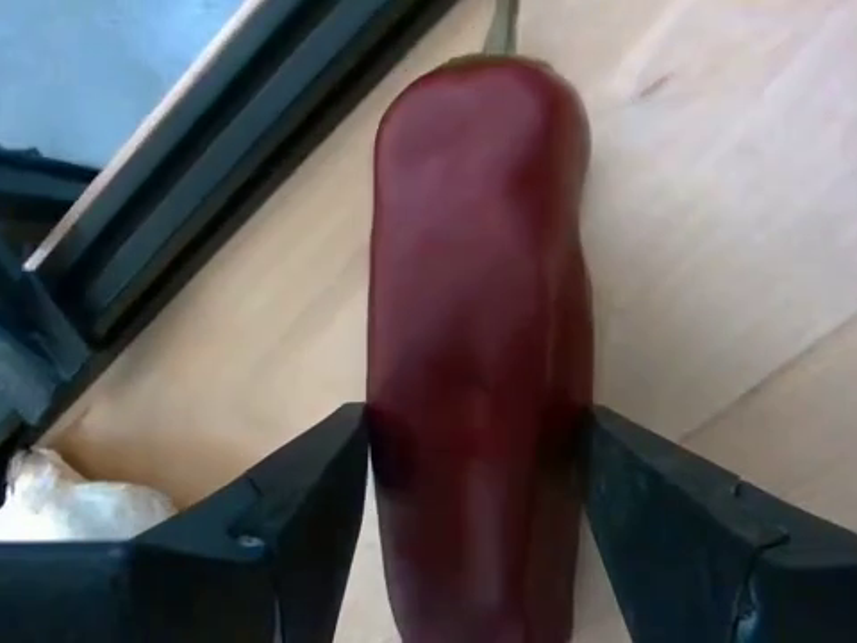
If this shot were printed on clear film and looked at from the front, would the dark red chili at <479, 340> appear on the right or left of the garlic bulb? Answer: right
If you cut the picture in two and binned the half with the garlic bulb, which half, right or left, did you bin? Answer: left
